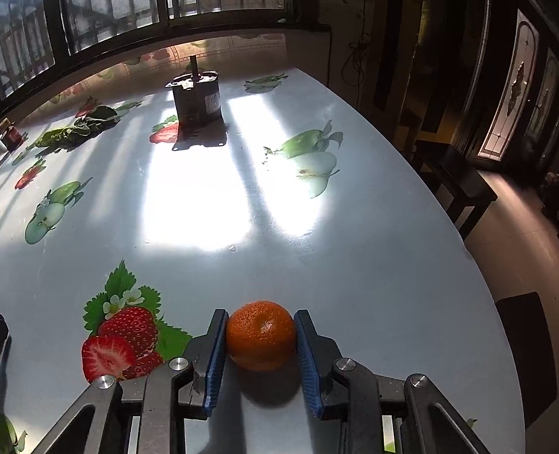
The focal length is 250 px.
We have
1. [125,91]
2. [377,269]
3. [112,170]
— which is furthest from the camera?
[125,91]

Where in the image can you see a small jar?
(11, 135)

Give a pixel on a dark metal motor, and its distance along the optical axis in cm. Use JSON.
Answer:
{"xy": [197, 98], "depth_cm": 25.1}

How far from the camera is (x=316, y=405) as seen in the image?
0.204 feet

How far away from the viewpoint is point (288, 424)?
0.088 m

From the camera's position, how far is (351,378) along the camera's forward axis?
66mm

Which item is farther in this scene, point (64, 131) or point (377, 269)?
point (64, 131)

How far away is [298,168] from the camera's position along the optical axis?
20.4 cm

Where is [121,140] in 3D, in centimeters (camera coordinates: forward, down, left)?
(26.3, -11.8, 20.0)

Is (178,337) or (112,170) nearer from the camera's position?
(178,337)

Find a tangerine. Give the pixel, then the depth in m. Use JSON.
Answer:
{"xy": [261, 334], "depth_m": 0.094}

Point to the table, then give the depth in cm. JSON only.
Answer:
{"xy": [364, 255], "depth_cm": 14.2}

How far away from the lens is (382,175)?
159 millimetres

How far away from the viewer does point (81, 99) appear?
407 mm

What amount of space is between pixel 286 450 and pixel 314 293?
0.278ft

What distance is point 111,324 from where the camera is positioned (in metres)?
0.113

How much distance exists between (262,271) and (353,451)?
4.41 inches

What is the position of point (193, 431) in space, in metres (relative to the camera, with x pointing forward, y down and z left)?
(0.082, 0.094, 0.038)

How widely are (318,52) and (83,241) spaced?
4.131 feet

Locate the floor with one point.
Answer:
(518, 238)

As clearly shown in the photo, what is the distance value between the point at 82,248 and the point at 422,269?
9.26 inches

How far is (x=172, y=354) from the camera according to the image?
0.352 ft
